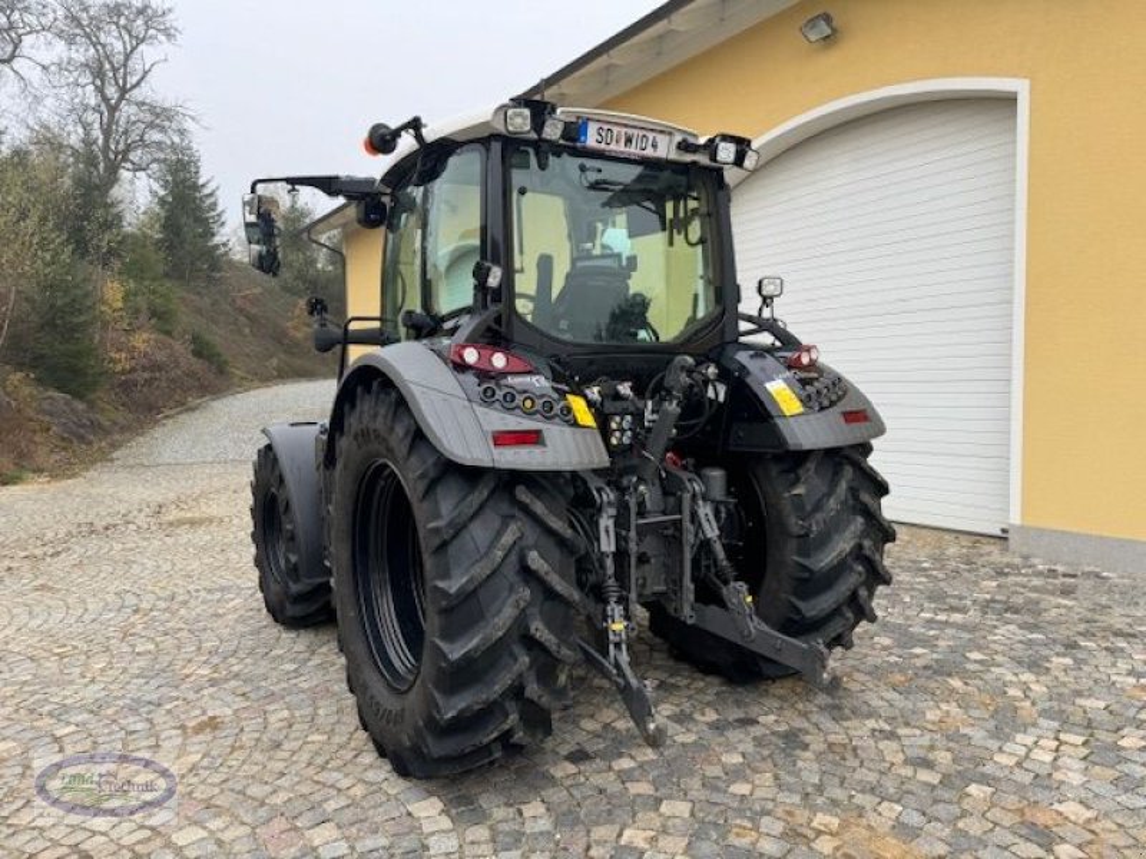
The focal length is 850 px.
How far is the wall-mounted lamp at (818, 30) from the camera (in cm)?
737.5
